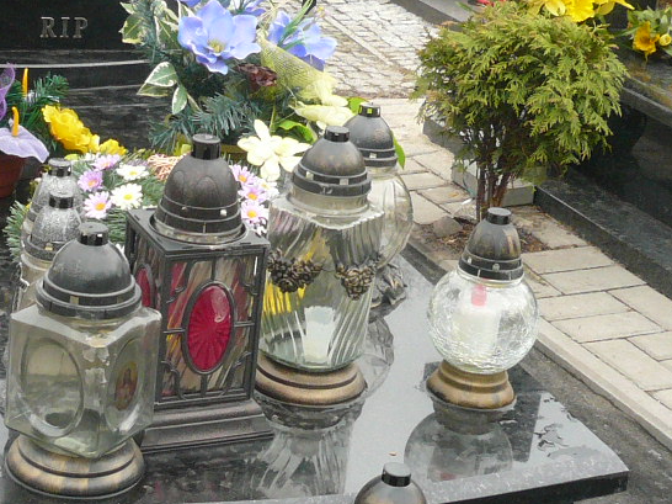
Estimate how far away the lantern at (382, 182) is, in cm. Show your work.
Endpoints: (362, 107), (403, 248)
Physical span ≈ 22.4 cm
Apparent span = √((403 − 362)² + (248 − 107)²) = 147 px
Focal length ≈ 1590 px
Depth = focal length × physical span ÷ apparent span = 1590 × 22.4 ÷ 147 = 242.3 cm
